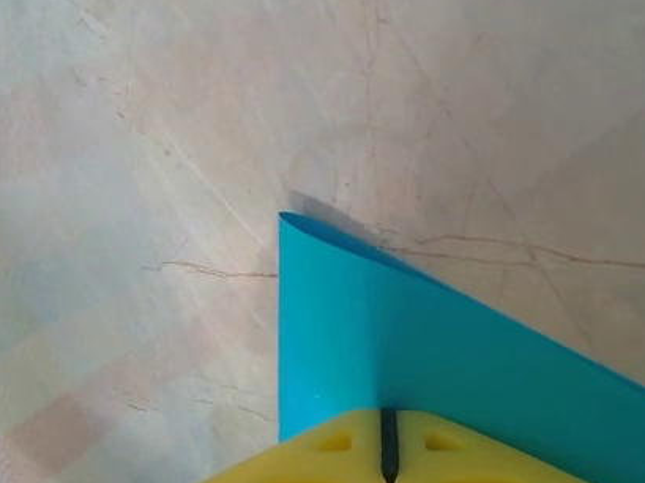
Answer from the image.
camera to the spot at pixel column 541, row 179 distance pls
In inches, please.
2.4 inches
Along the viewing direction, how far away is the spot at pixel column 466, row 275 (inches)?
2.9 inches
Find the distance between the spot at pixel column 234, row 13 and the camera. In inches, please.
3.1 inches
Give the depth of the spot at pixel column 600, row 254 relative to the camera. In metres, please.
0.060 metres
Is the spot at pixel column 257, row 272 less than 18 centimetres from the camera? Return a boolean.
true
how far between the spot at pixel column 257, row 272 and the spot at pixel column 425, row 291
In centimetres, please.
3.4 centimetres
